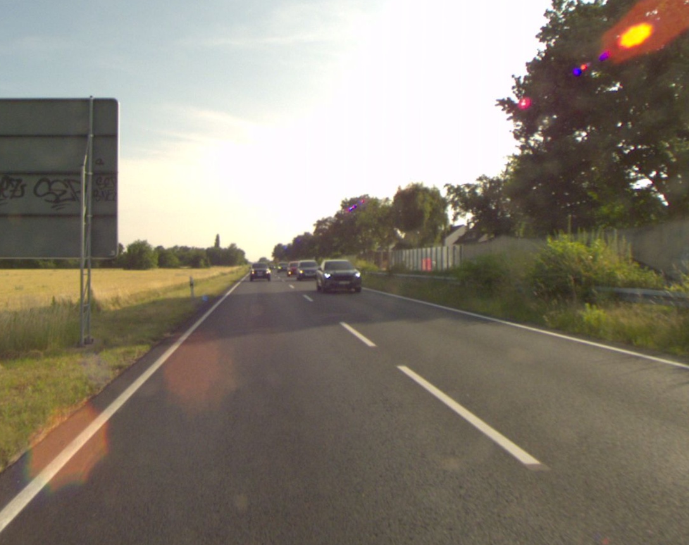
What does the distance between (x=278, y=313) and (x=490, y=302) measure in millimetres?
6490

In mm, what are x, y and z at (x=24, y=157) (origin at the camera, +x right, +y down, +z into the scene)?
(-6535, -2325, 10823)

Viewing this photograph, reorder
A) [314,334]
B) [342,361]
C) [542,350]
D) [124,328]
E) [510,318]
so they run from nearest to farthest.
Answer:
[342,361], [542,350], [314,334], [124,328], [510,318]

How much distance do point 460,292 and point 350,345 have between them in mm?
9601

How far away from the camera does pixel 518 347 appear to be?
10937 millimetres

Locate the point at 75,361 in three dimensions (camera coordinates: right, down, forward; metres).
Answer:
(-4.80, 1.58, 9.60)

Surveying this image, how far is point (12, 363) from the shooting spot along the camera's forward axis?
9.50 meters

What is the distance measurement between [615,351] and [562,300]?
546 cm

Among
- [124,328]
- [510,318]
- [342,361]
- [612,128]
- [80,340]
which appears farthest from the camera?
[612,128]

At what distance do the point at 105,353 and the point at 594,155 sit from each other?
3526 centimetres

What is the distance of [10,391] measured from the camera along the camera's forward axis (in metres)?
7.30

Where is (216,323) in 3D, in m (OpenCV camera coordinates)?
(-3.58, 1.39, 15.28)

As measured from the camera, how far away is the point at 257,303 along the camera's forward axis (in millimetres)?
22315

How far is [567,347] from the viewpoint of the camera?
10783mm

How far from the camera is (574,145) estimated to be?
38.2 metres

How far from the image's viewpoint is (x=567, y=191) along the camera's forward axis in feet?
158

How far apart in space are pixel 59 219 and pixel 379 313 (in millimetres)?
9712

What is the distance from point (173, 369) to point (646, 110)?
3296cm

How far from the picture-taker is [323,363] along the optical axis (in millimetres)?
9519

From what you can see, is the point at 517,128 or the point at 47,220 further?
the point at 517,128

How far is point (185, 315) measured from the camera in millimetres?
16628

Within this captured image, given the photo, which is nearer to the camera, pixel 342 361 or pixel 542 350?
pixel 342 361
